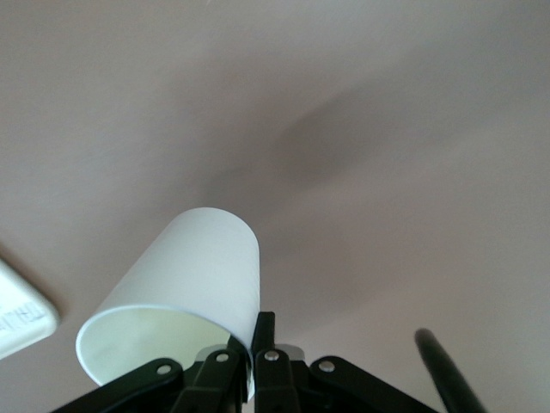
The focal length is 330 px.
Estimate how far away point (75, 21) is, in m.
0.23
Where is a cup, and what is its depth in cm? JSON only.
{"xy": [185, 297], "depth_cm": 11.4}
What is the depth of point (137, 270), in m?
0.13
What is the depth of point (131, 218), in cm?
30.4
